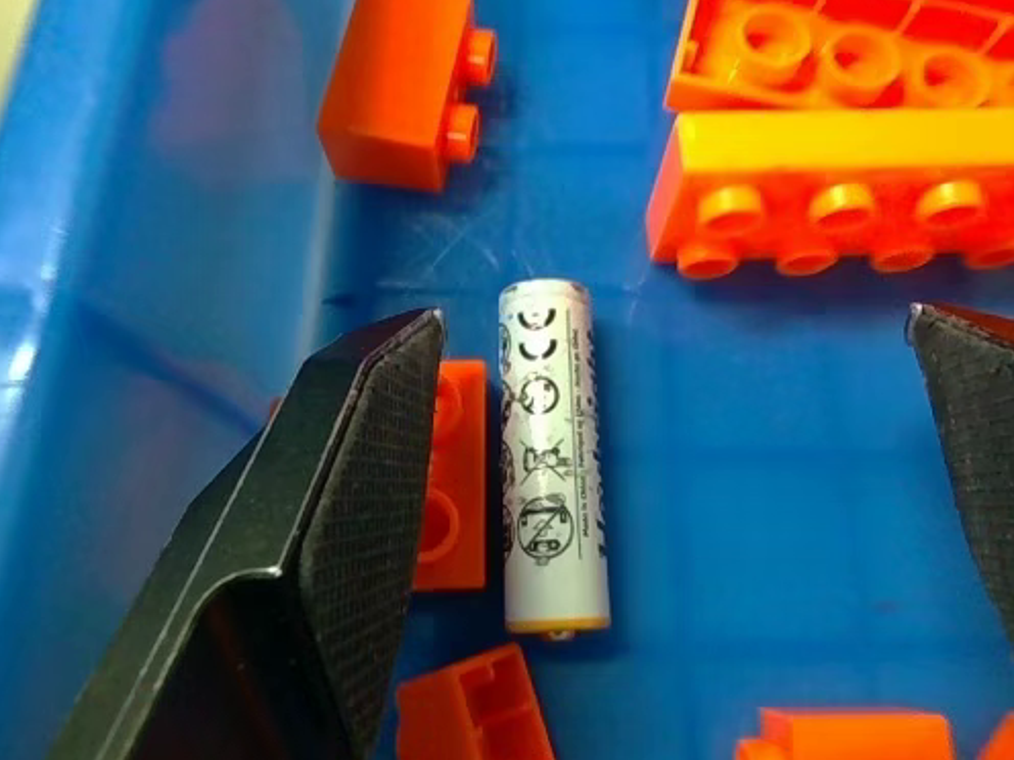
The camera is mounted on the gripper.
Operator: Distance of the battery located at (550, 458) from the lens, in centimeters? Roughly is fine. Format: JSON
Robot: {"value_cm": 11}
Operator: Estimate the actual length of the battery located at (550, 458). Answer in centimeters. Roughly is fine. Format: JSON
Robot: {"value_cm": 5}
